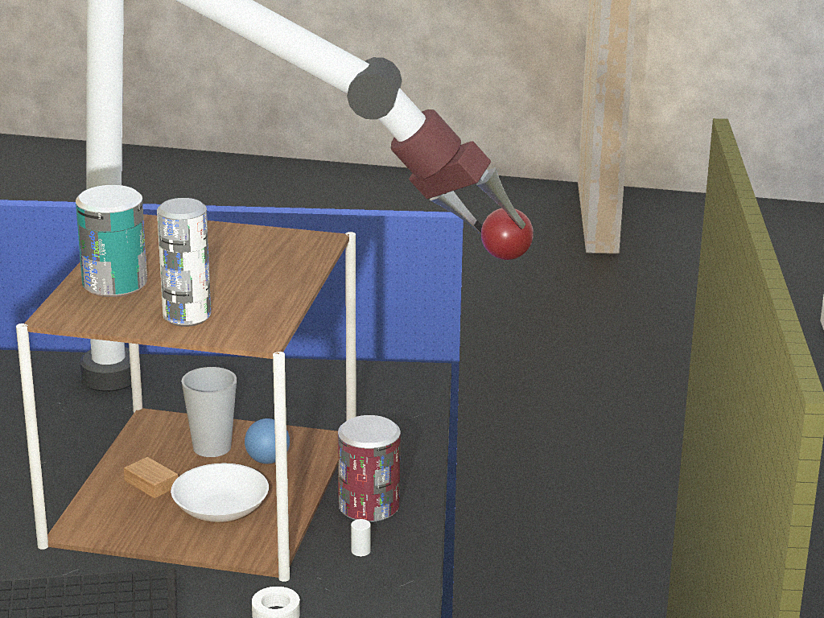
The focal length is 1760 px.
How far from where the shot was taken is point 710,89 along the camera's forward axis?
15.297 feet

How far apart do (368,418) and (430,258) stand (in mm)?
513

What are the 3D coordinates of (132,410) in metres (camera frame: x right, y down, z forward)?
(-0.372, 0.135, 2.336)

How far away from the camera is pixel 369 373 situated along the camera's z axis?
2.437 meters

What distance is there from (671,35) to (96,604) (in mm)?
3072

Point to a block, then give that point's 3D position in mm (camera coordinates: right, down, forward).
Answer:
[150, 477], at (-319, 205, 2136)

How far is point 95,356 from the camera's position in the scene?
2.378 m

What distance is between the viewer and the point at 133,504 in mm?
2120

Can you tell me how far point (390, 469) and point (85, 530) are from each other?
36.6cm

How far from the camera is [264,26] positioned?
6.961ft

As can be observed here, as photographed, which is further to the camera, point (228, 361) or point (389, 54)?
point (389, 54)

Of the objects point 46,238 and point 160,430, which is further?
point 46,238

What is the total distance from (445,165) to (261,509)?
476 millimetres

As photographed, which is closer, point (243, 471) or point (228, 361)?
point (243, 471)

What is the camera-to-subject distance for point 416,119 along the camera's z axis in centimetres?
215.2

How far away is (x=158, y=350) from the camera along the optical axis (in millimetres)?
2654

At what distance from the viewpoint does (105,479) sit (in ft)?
7.119

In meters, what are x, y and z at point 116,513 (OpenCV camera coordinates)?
(-0.354, 0.245, 2.101)
